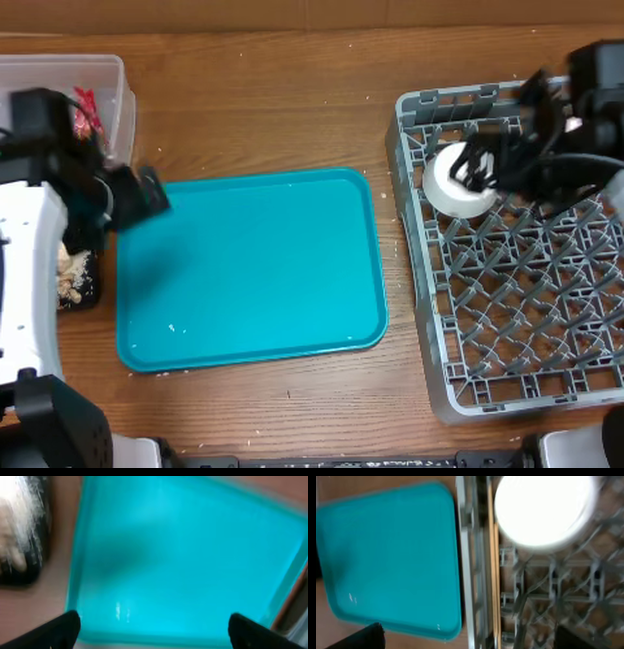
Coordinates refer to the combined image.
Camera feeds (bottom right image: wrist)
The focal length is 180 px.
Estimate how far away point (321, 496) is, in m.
0.459
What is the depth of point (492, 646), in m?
0.313
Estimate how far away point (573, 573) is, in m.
0.256
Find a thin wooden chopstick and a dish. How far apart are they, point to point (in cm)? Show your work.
Thin wooden chopstick: at (493, 568), depth ≈ 28.0 cm
Dish: at (545, 505), depth ≈ 18.1 cm
Gap in the image plane ≈ 7.6 cm
Depth gap = 28.0 - 18.1 = 9.9 cm
Distance = √(gap in the image plane² + depth gap²) = √(7.6² + 9.9²) = 12.5 cm
